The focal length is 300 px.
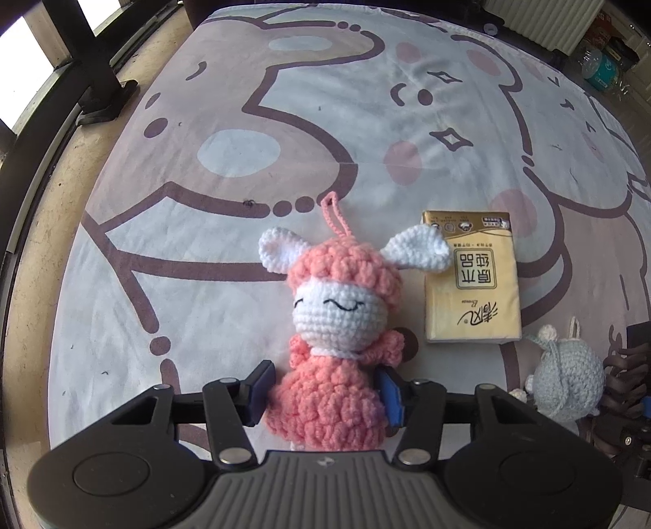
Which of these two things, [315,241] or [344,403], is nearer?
[344,403]

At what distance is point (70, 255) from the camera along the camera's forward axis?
18.9cm

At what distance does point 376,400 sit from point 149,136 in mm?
269

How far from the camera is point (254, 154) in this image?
198 mm

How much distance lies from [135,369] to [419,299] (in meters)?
0.18

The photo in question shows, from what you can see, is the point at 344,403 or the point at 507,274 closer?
the point at 344,403

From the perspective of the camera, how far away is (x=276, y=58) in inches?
9.02

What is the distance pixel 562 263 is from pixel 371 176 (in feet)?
0.55

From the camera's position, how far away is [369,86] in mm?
220

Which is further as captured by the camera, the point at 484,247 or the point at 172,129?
the point at 172,129

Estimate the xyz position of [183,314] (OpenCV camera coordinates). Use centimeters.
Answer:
(-8.6, 1.1, 17.2)

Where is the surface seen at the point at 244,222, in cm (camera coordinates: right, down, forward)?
(-5.1, -4.7, 18.5)

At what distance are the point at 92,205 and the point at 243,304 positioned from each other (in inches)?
6.96

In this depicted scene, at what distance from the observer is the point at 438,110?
216 millimetres

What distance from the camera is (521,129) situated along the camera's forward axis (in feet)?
0.73

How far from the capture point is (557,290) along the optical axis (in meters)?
0.18

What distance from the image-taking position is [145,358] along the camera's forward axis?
0.17 meters

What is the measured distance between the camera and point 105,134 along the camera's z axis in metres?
0.27

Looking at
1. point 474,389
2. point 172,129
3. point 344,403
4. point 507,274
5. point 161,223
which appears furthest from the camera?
point 172,129

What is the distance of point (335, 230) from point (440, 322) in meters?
0.08

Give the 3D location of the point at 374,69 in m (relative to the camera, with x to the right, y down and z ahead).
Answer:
(0.048, -0.216, 0.227)

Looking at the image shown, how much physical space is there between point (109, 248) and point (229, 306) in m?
0.11

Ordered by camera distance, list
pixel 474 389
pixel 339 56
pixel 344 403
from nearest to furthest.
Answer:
1. pixel 344 403
2. pixel 474 389
3. pixel 339 56
